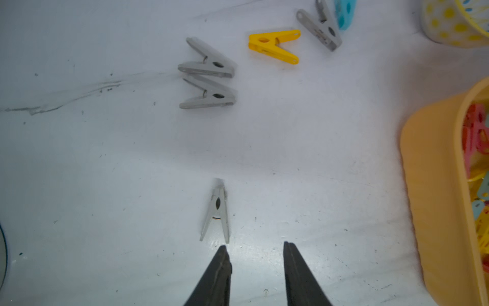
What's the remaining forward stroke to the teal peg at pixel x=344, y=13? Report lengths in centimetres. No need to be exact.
17 cm.

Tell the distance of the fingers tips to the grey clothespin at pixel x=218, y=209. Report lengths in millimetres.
96 mm.

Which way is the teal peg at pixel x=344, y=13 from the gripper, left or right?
Right.

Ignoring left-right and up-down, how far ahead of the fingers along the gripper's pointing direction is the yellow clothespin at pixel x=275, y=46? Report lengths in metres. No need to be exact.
0.14 m.

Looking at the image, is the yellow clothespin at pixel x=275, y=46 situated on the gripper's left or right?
Right.

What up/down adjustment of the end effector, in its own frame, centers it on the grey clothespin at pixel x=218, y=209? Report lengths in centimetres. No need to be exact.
Down by 5 cm.

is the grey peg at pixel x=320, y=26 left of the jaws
No.

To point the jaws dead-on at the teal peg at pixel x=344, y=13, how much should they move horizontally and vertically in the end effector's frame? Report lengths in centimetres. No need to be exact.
Right by 10 cm and up by 13 cm.

